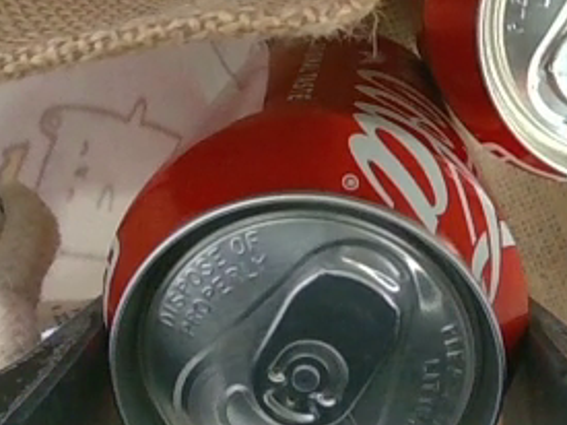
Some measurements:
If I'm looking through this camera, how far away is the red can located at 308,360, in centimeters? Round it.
11

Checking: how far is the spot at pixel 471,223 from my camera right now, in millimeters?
108

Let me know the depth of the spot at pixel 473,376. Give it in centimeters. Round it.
11

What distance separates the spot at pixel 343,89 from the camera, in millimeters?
122

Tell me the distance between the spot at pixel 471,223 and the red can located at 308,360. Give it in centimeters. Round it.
3

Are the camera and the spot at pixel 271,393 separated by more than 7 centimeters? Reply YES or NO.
YES

